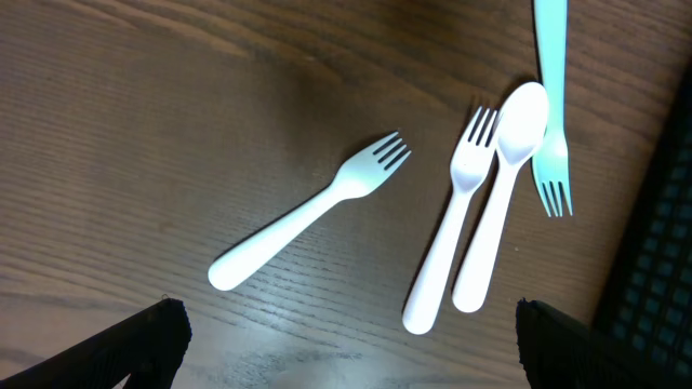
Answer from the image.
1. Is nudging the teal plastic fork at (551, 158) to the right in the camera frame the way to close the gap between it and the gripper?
no
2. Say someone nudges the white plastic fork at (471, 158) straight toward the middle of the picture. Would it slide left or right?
left
